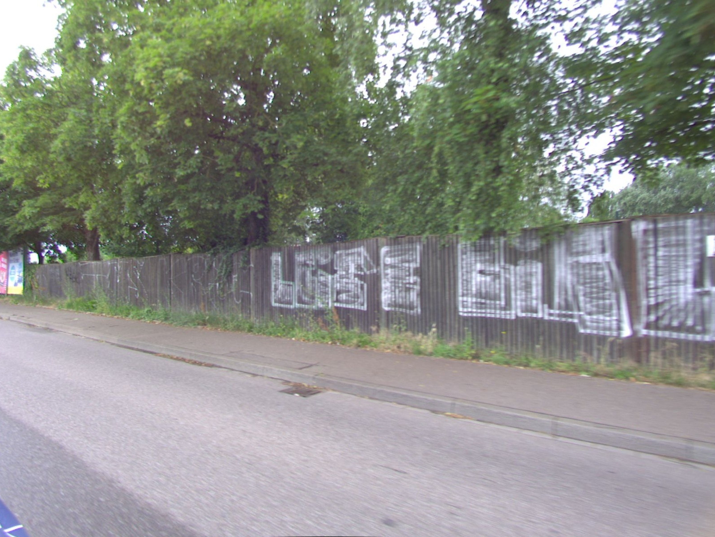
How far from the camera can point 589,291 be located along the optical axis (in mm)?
6434

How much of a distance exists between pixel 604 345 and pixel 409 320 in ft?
10.1

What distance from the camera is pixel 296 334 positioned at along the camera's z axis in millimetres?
9214

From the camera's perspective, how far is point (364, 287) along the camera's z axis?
8887 millimetres

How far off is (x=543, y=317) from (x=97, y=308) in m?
14.7

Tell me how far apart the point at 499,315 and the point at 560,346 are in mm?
960

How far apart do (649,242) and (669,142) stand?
3.44 metres

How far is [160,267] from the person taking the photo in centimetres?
1393

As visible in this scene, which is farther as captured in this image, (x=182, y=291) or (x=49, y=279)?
(x=49, y=279)

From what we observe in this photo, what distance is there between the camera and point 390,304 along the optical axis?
8.49 meters

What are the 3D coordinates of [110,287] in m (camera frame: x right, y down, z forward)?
(-9.38, 0.72, 16.37)

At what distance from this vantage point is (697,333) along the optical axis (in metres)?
5.75

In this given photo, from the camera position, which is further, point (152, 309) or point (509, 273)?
point (152, 309)

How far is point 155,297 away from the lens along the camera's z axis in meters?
14.1

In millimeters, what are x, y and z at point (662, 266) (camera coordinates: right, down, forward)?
(3867, -18, 5912)

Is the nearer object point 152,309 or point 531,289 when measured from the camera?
point 531,289

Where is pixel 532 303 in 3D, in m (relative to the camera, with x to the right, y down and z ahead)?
(2.63, 0.51, 6.93)

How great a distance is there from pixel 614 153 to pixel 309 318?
21.0 feet

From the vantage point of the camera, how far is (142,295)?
1468 centimetres

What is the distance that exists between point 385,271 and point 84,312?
1303 cm

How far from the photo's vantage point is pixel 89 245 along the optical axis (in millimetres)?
22495

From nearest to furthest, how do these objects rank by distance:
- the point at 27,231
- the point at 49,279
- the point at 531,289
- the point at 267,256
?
the point at 531,289, the point at 267,256, the point at 27,231, the point at 49,279

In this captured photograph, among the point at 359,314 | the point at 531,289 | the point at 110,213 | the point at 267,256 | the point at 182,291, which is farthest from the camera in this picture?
the point at 182,291
